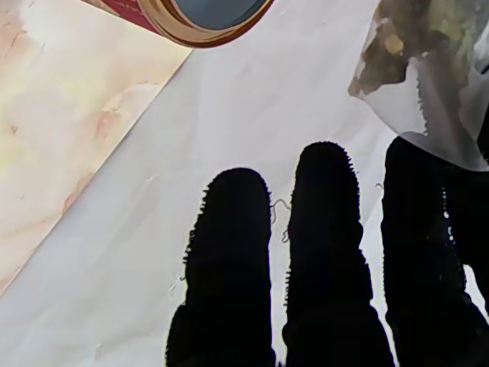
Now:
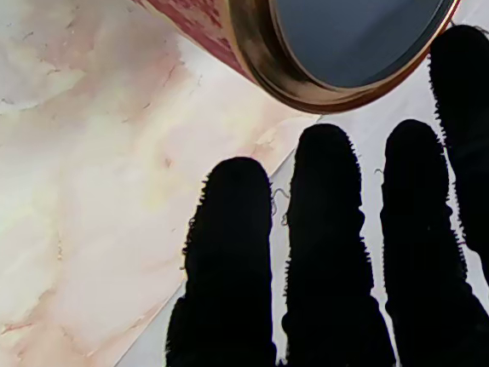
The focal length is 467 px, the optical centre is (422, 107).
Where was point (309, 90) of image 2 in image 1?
[187, 32]
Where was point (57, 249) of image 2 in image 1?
out of view
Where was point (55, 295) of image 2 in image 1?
out of view
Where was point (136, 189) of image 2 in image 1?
out of view
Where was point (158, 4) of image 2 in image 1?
out of view
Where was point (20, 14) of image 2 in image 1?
out of view
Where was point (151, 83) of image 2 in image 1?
out of view
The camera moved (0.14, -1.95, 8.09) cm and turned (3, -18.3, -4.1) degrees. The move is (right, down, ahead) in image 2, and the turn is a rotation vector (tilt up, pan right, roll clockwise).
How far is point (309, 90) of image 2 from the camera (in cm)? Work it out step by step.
In image 1: (187, 32)
Lens distortion: small
Corrected for the turn = (187, 32) rotated by (-3, 18.3, 4.1) degrees = (358, 53)
Parallax in x = 358 - 309 = 49 px
Pixels from centre = 358 - 422 = -64 px
Depth = (focal length · move right - pixels from centre · move ahead) / parallax = (467 · 0.14 - (-64) · 8.09) / 49 = (65.38 - (-517.76)) / 49 = 583.14 / 49 = 11.9 cm
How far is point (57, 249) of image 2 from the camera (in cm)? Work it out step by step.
In image 1: out of view, so can't triangulate
Depth ≈ 27.1 cm
